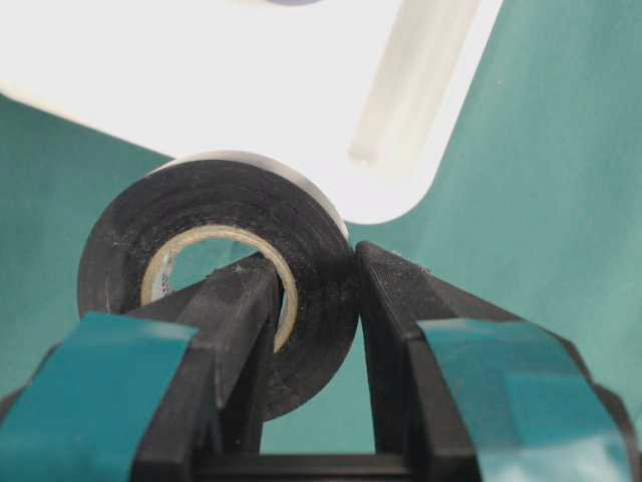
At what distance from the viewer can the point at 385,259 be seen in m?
0.144

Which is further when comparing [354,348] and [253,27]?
[354,348]

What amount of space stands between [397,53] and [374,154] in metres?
0.051

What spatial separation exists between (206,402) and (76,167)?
0.278 m

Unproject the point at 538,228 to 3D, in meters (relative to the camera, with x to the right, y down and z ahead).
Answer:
(0.120, -0.004, 0.337)

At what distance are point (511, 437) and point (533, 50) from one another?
28.9 centimetres

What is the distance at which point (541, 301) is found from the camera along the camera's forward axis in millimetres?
344

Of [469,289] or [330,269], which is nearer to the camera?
[330,269]

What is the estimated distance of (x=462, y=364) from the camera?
8.8 centimetres

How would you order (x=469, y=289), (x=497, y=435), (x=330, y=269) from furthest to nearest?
(x=469, y=289) > (x=330, y=269) > (x=497, y=435)

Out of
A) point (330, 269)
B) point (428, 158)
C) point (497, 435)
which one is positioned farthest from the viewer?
point (428, 158)

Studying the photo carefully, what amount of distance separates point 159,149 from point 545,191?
19.6cm

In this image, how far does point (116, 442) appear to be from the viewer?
70mm

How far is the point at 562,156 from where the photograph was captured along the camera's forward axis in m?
0.330

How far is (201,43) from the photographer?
1.049 feet

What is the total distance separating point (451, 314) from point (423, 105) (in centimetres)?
21.1

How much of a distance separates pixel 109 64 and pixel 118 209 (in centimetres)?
20.7

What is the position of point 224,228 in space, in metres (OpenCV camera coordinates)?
(-0.019, -0.002, 0.142)

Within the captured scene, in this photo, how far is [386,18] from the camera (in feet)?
1.042

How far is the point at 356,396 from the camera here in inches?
13.82

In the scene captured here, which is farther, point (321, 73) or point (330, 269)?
point (321, 73)

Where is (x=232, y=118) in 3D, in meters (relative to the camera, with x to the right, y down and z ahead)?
(-0.040, -0.060, 0.327)

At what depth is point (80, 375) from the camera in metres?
0.078
